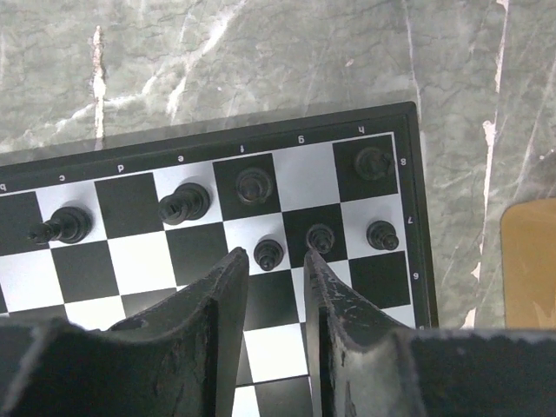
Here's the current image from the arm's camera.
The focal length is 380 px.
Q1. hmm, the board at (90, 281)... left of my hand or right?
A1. left

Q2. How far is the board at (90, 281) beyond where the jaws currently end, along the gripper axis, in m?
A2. 0.017

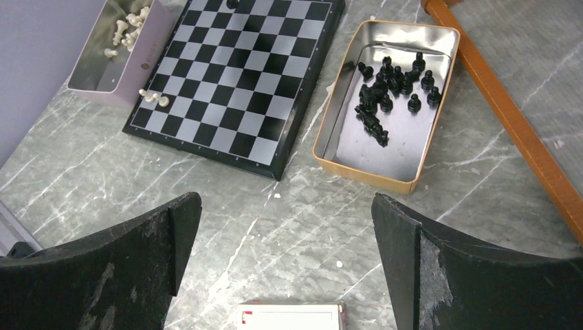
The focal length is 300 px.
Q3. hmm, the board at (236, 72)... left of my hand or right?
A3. left

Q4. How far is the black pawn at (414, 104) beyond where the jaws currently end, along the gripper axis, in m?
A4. 0.204

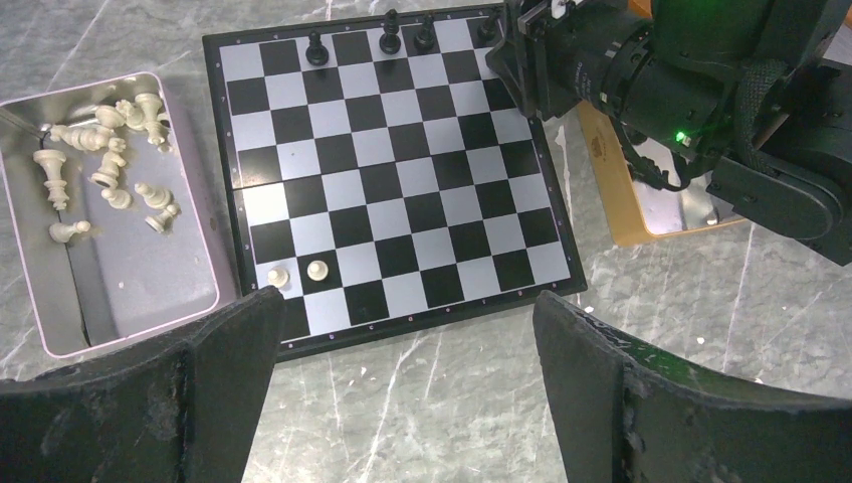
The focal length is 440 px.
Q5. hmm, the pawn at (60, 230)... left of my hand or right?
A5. left

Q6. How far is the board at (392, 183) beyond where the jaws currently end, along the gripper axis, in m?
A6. 0.192

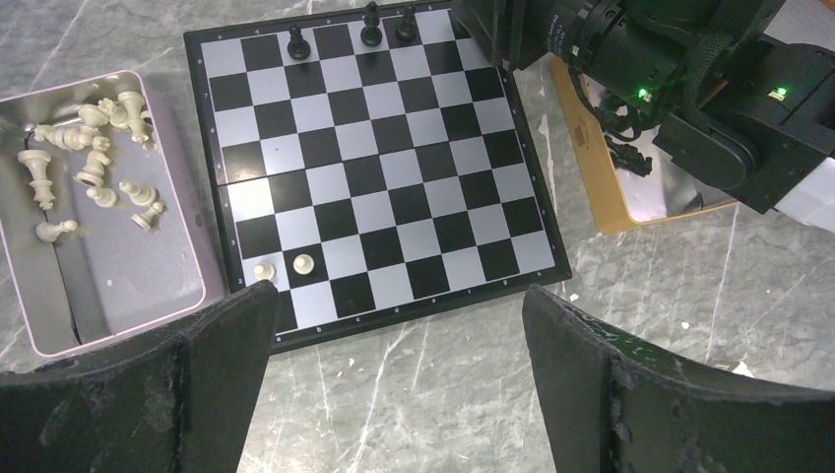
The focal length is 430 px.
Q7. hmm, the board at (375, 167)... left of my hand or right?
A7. left

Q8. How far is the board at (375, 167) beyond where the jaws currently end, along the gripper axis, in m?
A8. 0.197

